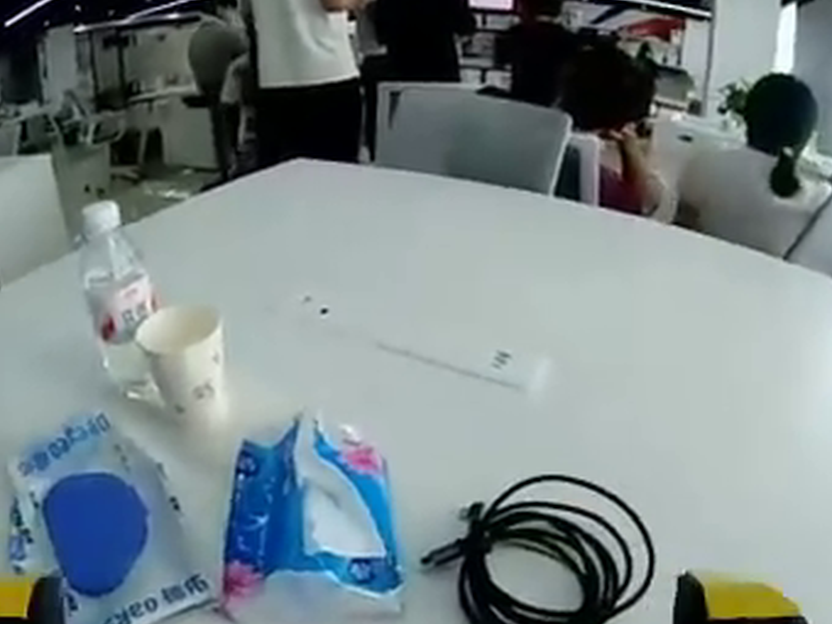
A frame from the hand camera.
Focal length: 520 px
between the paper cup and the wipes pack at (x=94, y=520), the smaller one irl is the paper cup.
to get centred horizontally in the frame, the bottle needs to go right.
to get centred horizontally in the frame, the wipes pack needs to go right.
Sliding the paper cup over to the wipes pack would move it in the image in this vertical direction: down.
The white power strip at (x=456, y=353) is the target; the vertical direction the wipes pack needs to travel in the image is up.
